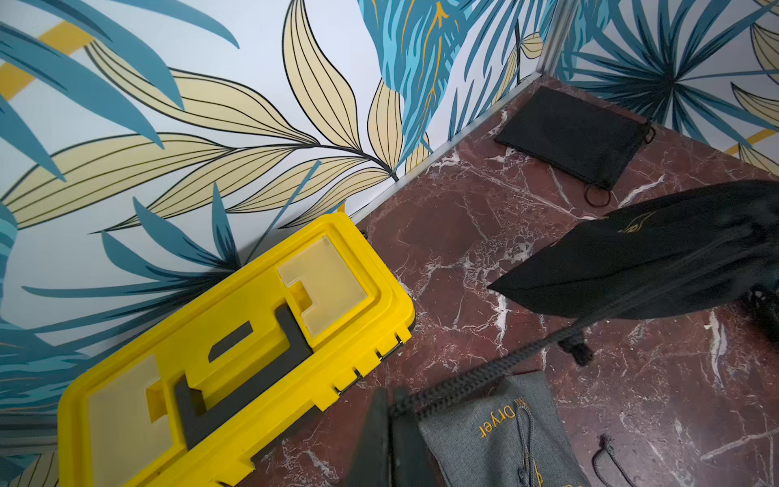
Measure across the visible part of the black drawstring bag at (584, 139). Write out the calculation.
Real span ≈ 25.0 cm
Edge pixels: (528, 101), (625, 167)
Apparent span = √((625 − 528)² + (167 − 101)²) = 117 px
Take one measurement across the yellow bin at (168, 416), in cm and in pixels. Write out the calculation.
Real span ≈ 16.4 cm
Edge pixels: (180, 309), (269, 442)
Apparent span = √((269 − 180)² + (442 − 309)²) = 160 px
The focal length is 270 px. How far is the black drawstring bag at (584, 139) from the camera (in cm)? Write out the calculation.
Depth = focal length × real span / apparent span = 270 × 25.0 / 117 = 57.7 cm
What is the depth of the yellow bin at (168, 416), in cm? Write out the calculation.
Depth = focal length × real span / apparent span = 270 × 16.4 / 160 = 27.7 cm
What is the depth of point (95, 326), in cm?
35.7
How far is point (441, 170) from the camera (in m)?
0.60
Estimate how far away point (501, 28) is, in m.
0.56
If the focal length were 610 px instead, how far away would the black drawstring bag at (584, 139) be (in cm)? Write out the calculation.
Depth = focal length × real span / apparent span = 610 × 25.0 / 117 = 130.3 cm
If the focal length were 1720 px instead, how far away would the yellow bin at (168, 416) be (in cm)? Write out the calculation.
Depth = focal length × real span / apparent span = 1720 × 16.4 / 160 = 176.3 cm
